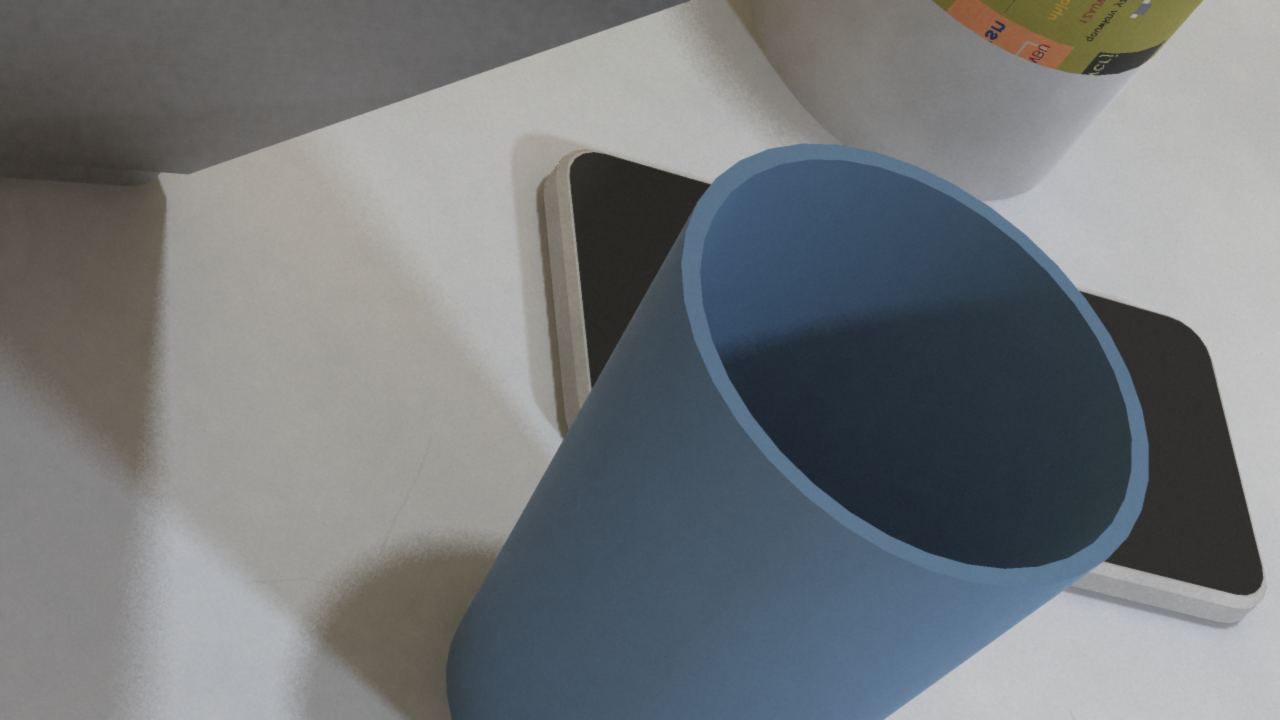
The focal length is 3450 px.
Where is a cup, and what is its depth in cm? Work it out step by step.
Location: (872, 403)
Edges: (592, 389), (1012, 626)
Size in pixels = sqrt((1012 - 592)^2 + (626 - 389)^2) = 482 px
True size: about 7.1 cm
Depth = focal length * true size / size in pixels = 3450 * 7.1 / 482 = 50.8 cm
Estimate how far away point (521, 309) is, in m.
0.614
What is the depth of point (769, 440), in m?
0.471
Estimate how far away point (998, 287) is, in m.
0.528
